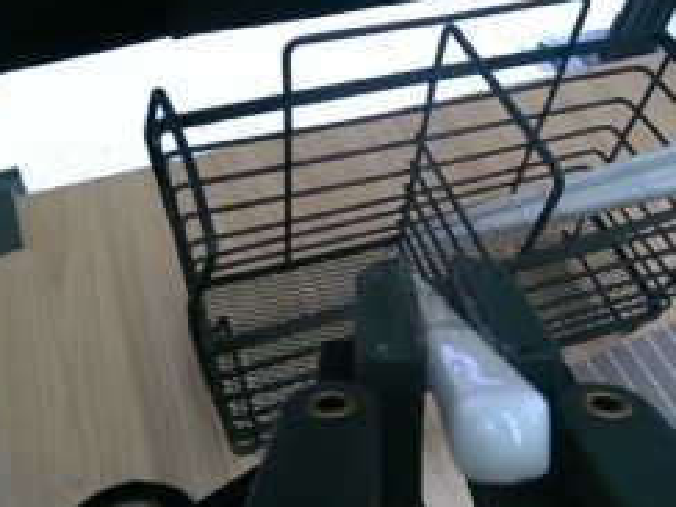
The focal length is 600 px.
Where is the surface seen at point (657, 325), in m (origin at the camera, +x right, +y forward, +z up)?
(0.168, 0.304, -0.038)

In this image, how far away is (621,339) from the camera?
29.8 cm

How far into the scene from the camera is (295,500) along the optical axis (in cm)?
5.6

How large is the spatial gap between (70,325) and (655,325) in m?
0.29

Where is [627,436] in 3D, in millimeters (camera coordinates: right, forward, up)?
(31, 62, -20)

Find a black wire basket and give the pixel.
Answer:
(344, 192)

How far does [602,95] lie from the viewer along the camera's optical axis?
1.366 ft

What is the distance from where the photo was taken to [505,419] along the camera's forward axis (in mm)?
67

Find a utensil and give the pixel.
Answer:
[483,405]

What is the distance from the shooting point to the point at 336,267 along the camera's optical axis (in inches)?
12.47

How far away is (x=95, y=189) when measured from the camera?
0.34 m

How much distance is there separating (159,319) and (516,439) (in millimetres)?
255

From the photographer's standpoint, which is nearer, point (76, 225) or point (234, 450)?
point (234, 450)

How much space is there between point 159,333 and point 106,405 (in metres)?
0.04

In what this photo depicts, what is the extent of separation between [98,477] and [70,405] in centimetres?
3.7

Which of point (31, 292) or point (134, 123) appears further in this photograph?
point (134, 123)

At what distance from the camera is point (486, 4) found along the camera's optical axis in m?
1.36

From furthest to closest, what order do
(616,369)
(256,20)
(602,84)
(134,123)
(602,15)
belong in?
(602,15) > (134,123) > (256,20) > (602,84) > (616,369)

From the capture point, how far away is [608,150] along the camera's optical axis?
15.04 inches
